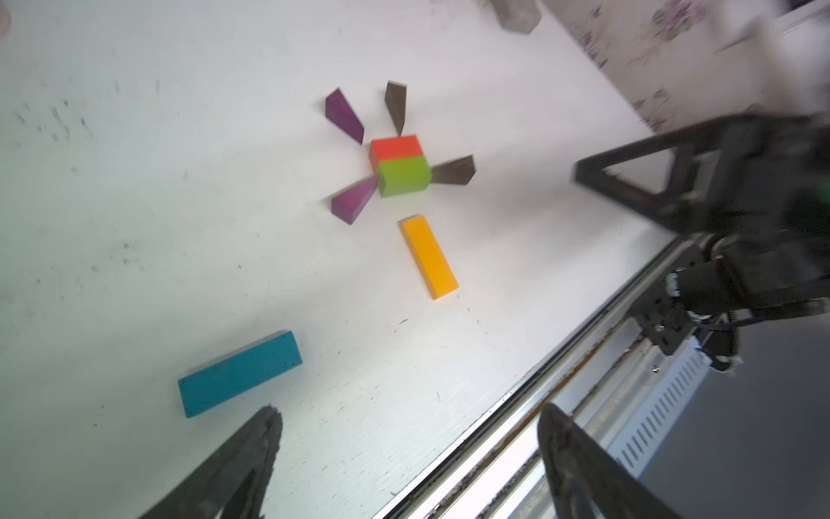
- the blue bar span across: 1.3 in
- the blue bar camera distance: 9.6 in
